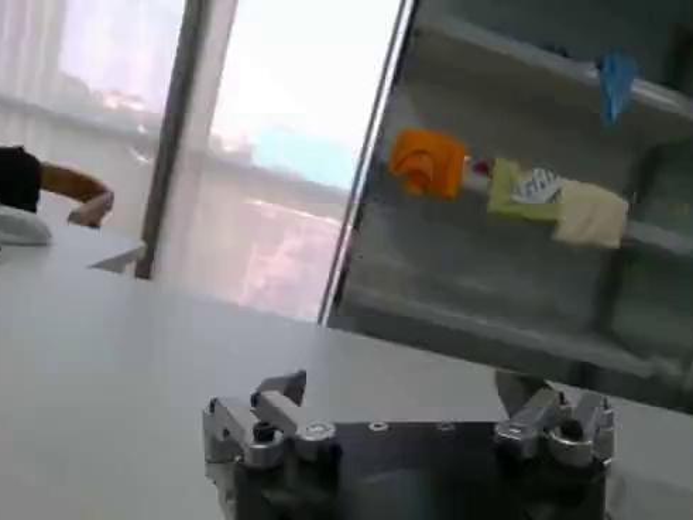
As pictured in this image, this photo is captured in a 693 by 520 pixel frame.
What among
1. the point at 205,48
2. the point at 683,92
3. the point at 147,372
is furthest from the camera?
the point at 205,48

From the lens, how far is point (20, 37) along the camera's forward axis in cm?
169.9

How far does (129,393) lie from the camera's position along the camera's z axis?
37.4 cm

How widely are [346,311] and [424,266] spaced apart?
0.304 m

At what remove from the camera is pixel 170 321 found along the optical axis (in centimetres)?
53.2

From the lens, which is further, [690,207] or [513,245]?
[513,245]

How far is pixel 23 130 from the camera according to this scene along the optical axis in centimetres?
174.9

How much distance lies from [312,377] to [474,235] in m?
1.188

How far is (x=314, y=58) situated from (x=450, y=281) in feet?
3.016

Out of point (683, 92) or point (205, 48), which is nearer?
point (683, 92)

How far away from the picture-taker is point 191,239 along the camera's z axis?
178.4 centimetres

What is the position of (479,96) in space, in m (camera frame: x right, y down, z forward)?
(0.435, -0.533, 1.502)

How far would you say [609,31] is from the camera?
4.882 ft

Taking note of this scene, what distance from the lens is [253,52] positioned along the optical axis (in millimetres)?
1680

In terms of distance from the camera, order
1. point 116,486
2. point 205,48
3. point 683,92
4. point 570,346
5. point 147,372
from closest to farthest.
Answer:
point 116,486 < point 147,372 < point 570,346 < point 683,92 < point 205,48

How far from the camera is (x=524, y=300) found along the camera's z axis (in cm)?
159.8

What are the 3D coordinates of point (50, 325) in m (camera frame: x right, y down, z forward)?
(-0.277, 0.062, 0.450)

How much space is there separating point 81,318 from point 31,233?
263mm

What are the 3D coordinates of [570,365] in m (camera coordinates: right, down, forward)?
(0.790, 0.370, 1.582)

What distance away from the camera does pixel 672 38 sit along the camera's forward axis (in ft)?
4.852

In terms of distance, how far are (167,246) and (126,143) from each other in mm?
399

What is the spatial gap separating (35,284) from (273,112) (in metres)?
1.294

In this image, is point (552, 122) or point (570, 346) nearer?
point (570, 346)
